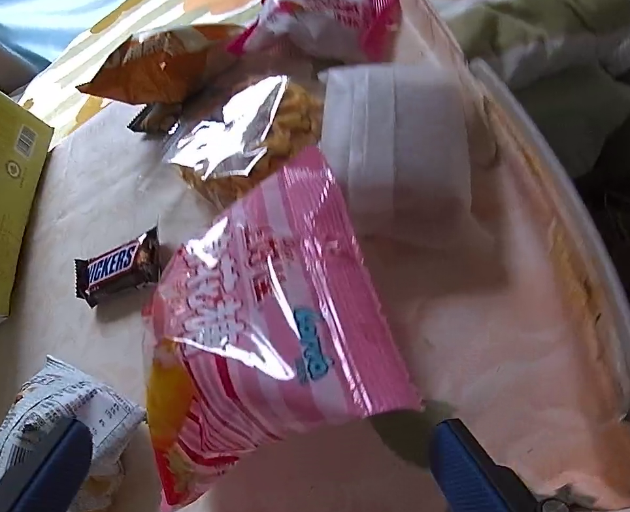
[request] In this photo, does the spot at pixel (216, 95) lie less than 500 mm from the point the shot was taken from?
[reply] Yes.
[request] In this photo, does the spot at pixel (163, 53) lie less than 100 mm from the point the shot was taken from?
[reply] No.
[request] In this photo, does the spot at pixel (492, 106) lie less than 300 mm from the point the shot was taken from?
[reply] Yes.
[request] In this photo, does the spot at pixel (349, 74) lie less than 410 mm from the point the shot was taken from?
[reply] Yes.
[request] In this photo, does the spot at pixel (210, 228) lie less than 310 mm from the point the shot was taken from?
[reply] Yes.
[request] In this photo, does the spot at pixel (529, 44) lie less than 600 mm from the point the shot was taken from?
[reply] Yes.
